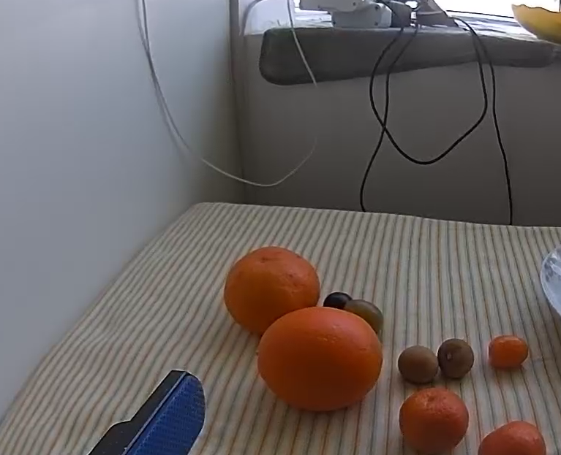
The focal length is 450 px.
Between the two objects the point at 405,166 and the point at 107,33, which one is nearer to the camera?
the point at 107,33

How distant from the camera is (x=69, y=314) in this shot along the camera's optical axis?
0.374m

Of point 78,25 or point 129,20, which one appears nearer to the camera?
point 78,25

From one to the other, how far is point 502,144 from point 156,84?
1.551ft

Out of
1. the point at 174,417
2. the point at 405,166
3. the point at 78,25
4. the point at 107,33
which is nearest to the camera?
the point at 174,417

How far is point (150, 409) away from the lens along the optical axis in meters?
0.092

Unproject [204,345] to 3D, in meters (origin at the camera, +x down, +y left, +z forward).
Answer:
(0.089, 0.062, 0.338)

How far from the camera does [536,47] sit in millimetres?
503

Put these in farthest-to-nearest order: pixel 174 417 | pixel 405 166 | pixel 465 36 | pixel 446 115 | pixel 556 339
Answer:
pixel 405 166 → pixel 446 115 → pixel 465 36 → pixel 556 339 → pixel 174 417

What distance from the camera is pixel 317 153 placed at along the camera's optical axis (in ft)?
2.212

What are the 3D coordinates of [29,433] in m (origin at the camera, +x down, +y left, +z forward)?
(0.140, 0.192, 0.264)

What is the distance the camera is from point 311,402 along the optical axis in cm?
25.2

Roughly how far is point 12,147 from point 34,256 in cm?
8.9

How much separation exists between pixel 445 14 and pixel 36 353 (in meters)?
0.660

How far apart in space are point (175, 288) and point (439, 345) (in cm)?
23.8

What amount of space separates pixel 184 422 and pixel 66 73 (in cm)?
34.9

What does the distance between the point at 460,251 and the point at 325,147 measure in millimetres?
312

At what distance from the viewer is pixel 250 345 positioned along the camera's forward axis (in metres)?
0.333

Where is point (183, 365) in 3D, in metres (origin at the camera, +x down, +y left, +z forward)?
(0.099, 0.075, 0.315)

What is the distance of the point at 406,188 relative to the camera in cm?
65.7

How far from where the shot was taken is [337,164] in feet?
2.204

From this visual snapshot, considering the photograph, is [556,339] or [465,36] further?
[465,36]

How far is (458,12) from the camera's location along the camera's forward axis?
1.153 meters
